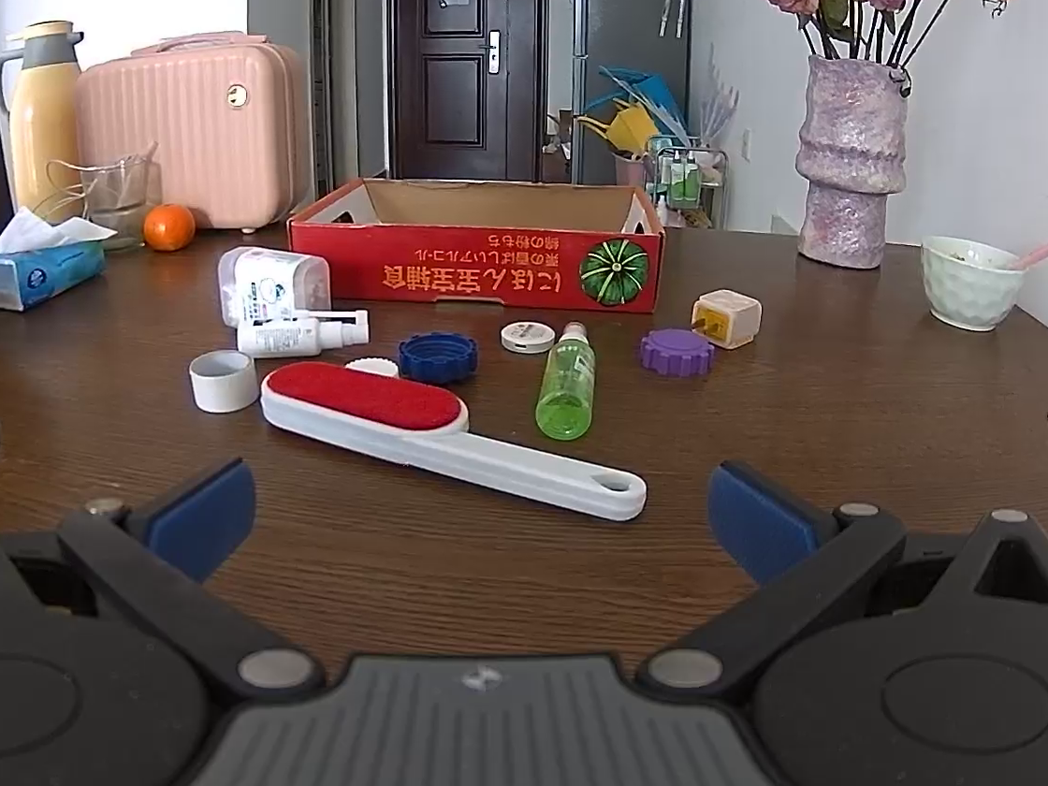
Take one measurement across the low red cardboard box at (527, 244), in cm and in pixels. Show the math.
True size ~ 32.4 cm
Endpoints: (289, 234), (662, 251)
Size in the image = sqrt((662 - 289)**2 + (251 - 234)**2) = 373 px
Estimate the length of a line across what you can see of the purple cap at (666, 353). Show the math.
True size ~ 5.3 cm
Endpoints: (639, 353), (712, 353)
Size in the image = 712 - 639 = 73 px
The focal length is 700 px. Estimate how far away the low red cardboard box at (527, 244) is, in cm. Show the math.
Depth = focal length * true size / size in the image = 700 * 32.4 / 373 = 60.8 cm
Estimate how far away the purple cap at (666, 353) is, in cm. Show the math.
Depth = focal length * true size / size in the image = 700 * 5.3 / 73 = 50.8 cm
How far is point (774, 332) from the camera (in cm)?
55.4
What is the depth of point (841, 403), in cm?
43.3
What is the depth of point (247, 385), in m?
0.432
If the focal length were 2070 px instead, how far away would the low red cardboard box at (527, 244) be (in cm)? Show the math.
Depth = focal length * true size / size in the image = 2070 * 32.4 / 373 = 179.8 cm
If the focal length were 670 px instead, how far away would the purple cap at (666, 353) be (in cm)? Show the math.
Depth = focal length * true size / size in the image = 670 * 5.3 / 73 = 48.6 cm
